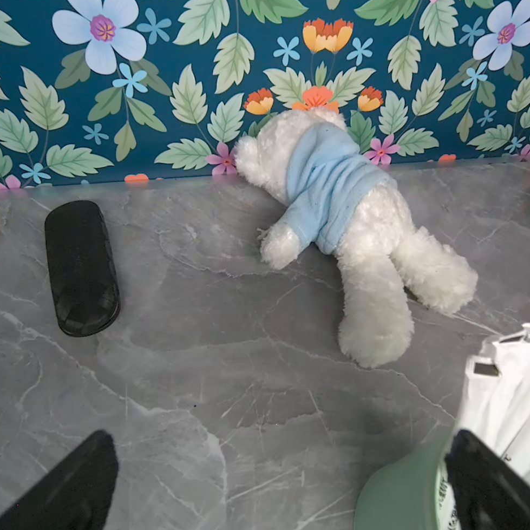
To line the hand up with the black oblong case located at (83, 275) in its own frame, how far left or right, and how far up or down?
It's 20.8 centimeters to the left and 10.8 centimeters down.
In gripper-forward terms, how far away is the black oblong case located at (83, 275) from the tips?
25.5 centimeters along the approach axis.
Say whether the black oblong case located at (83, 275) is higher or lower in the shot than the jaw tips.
In the shot, the black oblong case located at (83, 275) appears higher than the jaw tips.
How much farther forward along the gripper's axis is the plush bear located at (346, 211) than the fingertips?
Something like 28.9 centimeters.
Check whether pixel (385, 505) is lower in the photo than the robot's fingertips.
Yes.
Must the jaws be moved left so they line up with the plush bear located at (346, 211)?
No
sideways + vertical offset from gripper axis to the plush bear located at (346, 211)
To center the plush bear located at (346, 211) on the tool axis, the gripper moves 6.1 centimeters to the right and 5.6 centimeters down.
